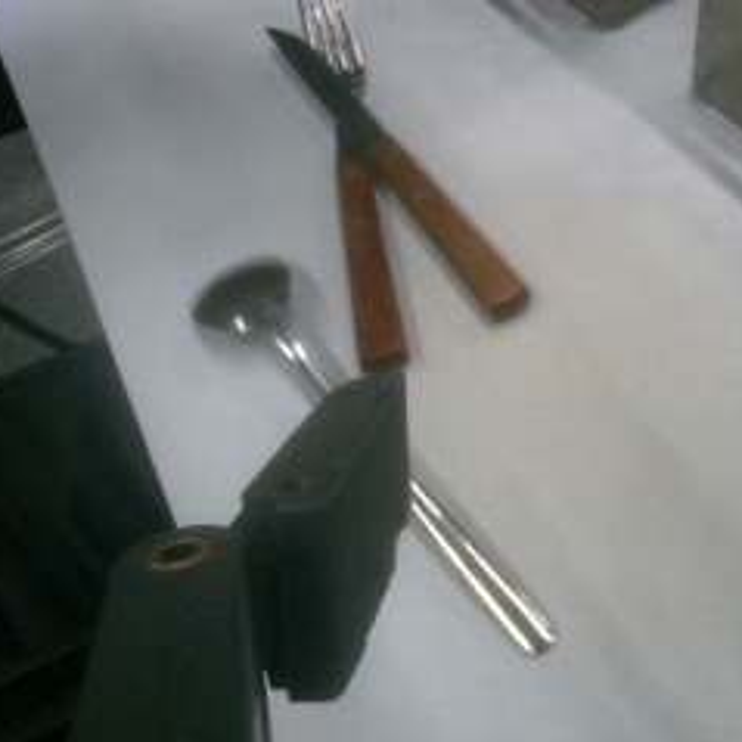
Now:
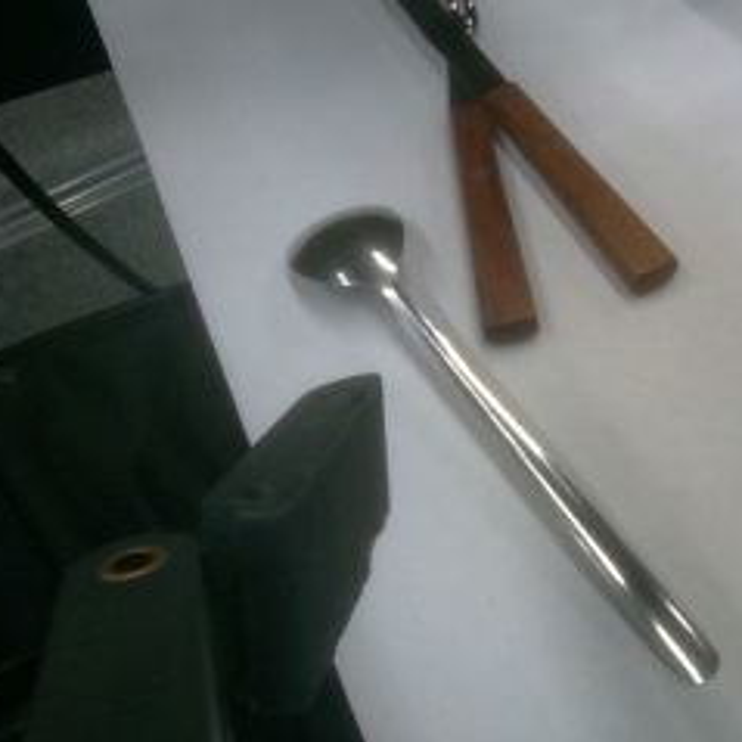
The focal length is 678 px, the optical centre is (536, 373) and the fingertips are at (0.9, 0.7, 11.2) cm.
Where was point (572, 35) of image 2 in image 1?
[450, 87]
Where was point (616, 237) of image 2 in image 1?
[475, 272]
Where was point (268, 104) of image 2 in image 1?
[173, 165]
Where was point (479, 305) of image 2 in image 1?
[358, 341]
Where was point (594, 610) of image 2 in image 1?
[448, 596]
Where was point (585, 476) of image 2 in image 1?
[448, 486]
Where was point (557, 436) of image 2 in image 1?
[425, 453]
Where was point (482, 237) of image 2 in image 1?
[361, 280]
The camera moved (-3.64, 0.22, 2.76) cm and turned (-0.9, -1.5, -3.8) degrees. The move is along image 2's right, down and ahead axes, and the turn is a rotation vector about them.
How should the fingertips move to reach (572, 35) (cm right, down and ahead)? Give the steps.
Match in image 1: (450, 87)
Lens distortion: small
With the camera's turn undone = (450, 87) rotated by (0.9, 1.5, 3.8) degrees = (487, 71)
Parallax in x = 487 − 572 = -85 px
Pixels from centre = 487 − 536 = -49 px
Depth = (focal length × move right − pixels from centre × move ahead) ÷ parallax = (678 × (-3.64) − (-49) × 2.76) ÷ (-85) = (-2467.92 − (-135.24)) ÷ (-85) = -2332.68 ÷ (-85) = 27.4 cm
Right of the camera = (x − centre x) × depth ÷ focal length = (572 − 536) × 27.4 ÷ 678 = 1.5 cm
Down from the camera = (y − centre y) × depth ÷ focal length = (35 − 373) × 27.4 ÷ 678 = -13.7 cm
From the fingertips = (right, down, depth) − fingertips = (1.5, -13.7, 27.4) − (0.9, 0.7, 11.2) = (0.6, -14.4, 16.2) cm
Between the fingers? no
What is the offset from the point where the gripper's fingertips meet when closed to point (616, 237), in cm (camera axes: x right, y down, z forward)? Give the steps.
Match in image 1: (475, 272)
Lens distortion: small
With the camera's turn undone = (475, 272) rotated by (0.9, 1.5, 3.8) degrees = (500, 258)
Parallax in x = 500 − 616 = -116 px
Pixels from centre = 500 − 536 = -36 px
Depth = (focal length × move right − pixels from centre × move ahead) ÷ parallax = (678 × (-3.64) − (-36) × 2.76) ÷ (-116) = (-2467.92 − (-99.36)) ÷ (-116) = -2368.56 ÷ (-116) = 20.4 cm
Right of the camera = (x − centre x) × depth ÷ focal length = (616 − 536) × 20.4 ÷ 678 = 2.4 cm
Down from the camera = (y − centre y) × depth ÷ focal length = (237 − 373) × 20.4 ÷ 678 = -4.1 cm
From the fingertips = (right, down, depth) − fingertips = (2.4, -4.1, 20.4) − (0.9, 0.7, 11.2) = (1.5, -4.8, 9.2) cm
Between the fingers? no
